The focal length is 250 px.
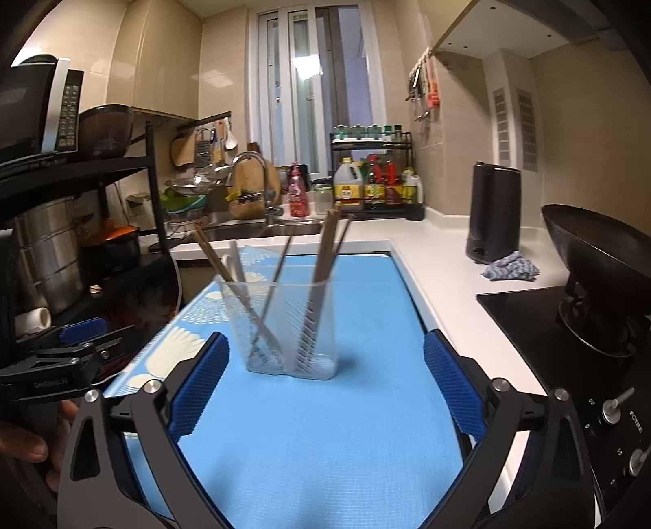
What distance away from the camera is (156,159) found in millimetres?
1112

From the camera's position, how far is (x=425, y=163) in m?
0.95

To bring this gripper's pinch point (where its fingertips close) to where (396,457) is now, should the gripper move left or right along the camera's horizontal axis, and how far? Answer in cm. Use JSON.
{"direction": "right", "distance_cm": 7.5}

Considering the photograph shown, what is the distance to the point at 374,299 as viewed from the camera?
1.727 feet

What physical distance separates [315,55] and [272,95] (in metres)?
0.37

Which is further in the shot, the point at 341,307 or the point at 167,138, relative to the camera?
the point at 167,138

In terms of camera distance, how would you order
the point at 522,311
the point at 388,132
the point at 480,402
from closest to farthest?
the point at 480,402 < the point at 522,311 < the point at 388,132

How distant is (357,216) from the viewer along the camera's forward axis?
43.56 inches

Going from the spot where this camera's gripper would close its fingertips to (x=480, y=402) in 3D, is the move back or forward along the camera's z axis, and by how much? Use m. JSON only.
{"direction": "back", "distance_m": 0.066}

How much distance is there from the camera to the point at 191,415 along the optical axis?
71 mm

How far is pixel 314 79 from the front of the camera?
114.6cm

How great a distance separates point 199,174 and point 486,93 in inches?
57.24

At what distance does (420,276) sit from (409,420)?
0.31 meters

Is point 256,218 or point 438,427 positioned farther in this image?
point 256,218

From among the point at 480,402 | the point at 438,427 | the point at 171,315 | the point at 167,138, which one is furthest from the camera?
the point at 167,138

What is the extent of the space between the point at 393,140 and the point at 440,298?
946mm

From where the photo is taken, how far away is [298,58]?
1102 millimetres

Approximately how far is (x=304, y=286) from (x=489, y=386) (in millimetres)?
227

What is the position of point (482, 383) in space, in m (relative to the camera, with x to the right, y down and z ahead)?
(0.056, 0.042, 0.069)

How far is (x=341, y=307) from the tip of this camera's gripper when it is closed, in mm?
381

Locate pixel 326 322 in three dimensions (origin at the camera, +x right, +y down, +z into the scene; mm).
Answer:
(1, 67, 296)

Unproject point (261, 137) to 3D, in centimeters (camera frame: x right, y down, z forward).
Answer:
(-37.8, -76.4, 131.3)

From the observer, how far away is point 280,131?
1.29m

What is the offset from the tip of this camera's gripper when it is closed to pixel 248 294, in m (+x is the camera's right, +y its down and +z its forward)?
(-0.095, -0.003, 0.166)

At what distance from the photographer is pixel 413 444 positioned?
0.21 m

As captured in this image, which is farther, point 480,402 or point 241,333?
point 241,333

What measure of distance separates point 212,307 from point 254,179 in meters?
0.87
